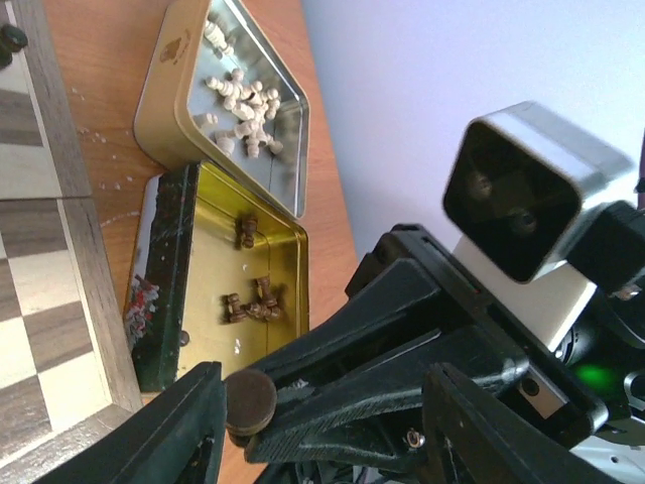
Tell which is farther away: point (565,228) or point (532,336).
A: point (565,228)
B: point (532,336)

B

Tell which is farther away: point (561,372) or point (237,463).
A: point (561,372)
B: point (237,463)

B

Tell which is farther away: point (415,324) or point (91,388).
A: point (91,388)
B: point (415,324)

A

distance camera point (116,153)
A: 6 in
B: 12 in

B

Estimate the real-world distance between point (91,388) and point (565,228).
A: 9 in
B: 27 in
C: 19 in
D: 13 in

A

